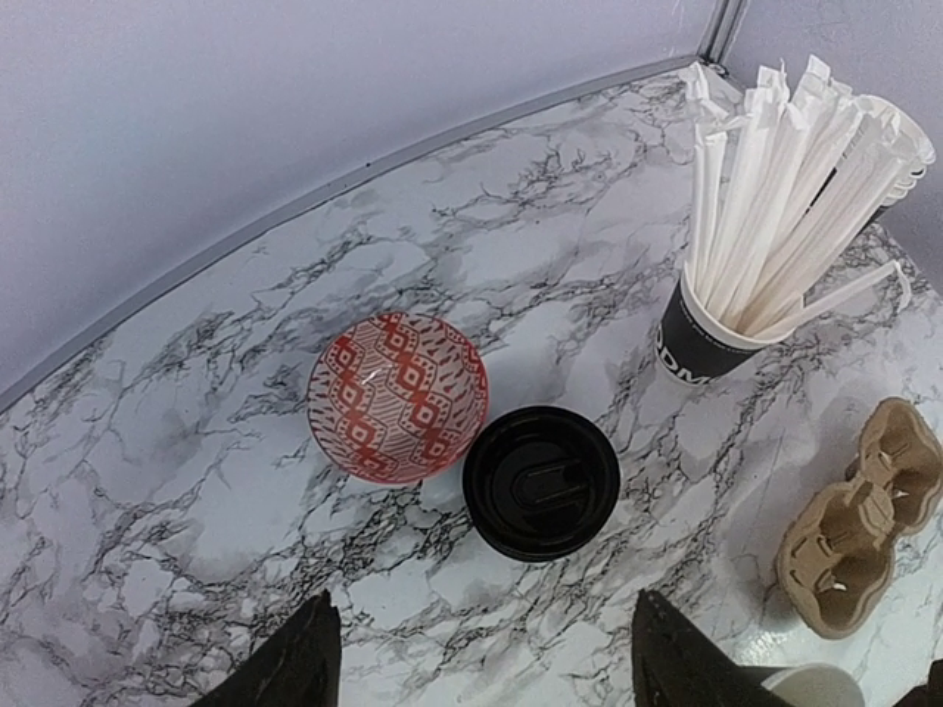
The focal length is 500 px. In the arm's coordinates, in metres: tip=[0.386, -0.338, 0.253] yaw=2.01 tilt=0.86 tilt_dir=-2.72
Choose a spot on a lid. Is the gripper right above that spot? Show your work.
Lid: at (541, 470)
Going straight down, the gripper lands at: (479, 590)
Gap right in the image ≈ 0.038 m
Gap up in the image ≈ 0.074 m
Image right, in the arm's axes = (cos(yaw), sin(yaw)) = (cos(2.01), sin(2.01)) = (-0.425, 0.905)
Image up, in the arm's axes = (-sin(yaw), cos(yaw)) = (-0.905, -0.425)
Move = gap right * image right + gap up * image up = 0.038 * (-0.425, 0.905) + 0.074 * (-0.905, -0.425) = (-0.083, 0.003) m
New position = tip + move = (0.386, -0.338) + (-0.083, 0.003) = (0.303, -0.335) m
Length of the move = sqrt((-0.083)^2 + 0.003^2) = 0.083 m
Lined up (within 0.02 m)? 0.083 >= 0.02, so no
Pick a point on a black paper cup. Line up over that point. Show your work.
Black paper cup: at (696, 346)
Going straight down, the gripper lands at: (479, 590)
Gap right in the image ≈ 0.145 m
Gap up in the image ≈ 0.147 m
Image right, in the arm's axes = (cos(yaw), sin(yaw)) = (cos(2.01), sin(2.01)) = (-0.425, 0.905)
Image up, in the arm's axes = (-sin(yaw), cos(yaw)) = (-0.905, -0.425)
Move = gap right * image right + gap up * image up = 0.145 * (-0.425, 0.905) + 0.147 * (-0.905, -0.425) = (-0.195, 0.069) m
New position = tip + move = (0.386, -0.338) + (-0.195, 0.069) = (0.191, -0.269) m
Length of the move = sqrt((-0.195)^2 + 0.069^2) = 0.207 m
Lined up before the move (within 0.02 m)? 0.207 >= 0.02, so no
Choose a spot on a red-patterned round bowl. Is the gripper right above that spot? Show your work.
Red-patterned round bowl: at (398, 389)
Going straight down, the gripper lands at: (479, 590)
Gap right in the image ≈ -0.058 m
Gap up in the image ≈ 0.143 m
Image right, in the arm's axes = (cos(yaw), sin(yaw)) = (cos(2.01), sin(2.01)) = (-0.425, 0.905)
Image up, in the arm's axes = (-sin(yaw), cos(yaw)) = (-0.905, -0.425)
Move = gap right * image right + gap up * image up = -0.058 * (-0.425, 0.905) + 0.143 * (-0.905, -0.425) = (-0.105, -0.113) m
New position = tip + move = (0.386, -0.338) + (-0.105, -0.113) = (0.281, -0.451) m
Length of the move = sqrt((-0.105)^2 + (-0.113)^2) = 0.154 m
Lined up (within 0.02 m)? 0.154 >= 0.02, so no
